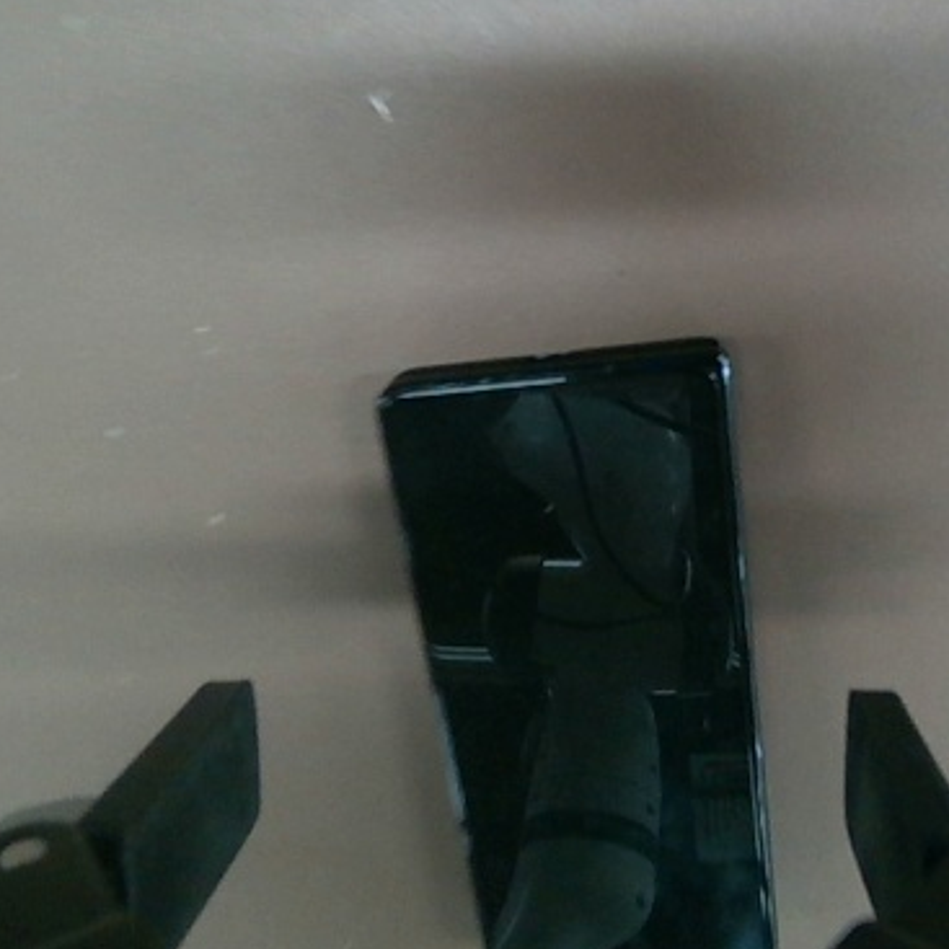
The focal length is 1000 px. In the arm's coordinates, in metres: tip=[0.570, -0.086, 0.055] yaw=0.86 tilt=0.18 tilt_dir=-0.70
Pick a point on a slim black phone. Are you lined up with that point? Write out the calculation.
Slim black phone: at (565, 484)
Going straight down, the gripper lands at: (572, 565)
Error right in the picture ≈ -0.001 m
Error up in the picture ≈ 0.019 m
Picture right, in the arm's axes = (cos(yaw), sin(yaw)) = (cos(0.86), sin(0.86)) = (0.652, 0.758)
Picture up, in the arm's axes = (-sin(yaw), cos(yaw)) = (-0.758, 0.652)
Move = error right × picture right + error up × picture up = -0.001 × (0.652, 0.758) + 0.019 × (-0.758, 0.652) = (-0.015, 0.012) m
Target = tip + move = (0.570, -0.086) + (-0.015, 0.012) = (0.555, -0.074) m
Length of the move = √((-0.015)² + 0.012²) = 0.019 m
Lined up (within 0.02 m)? 0.019 < 0.02, so yes
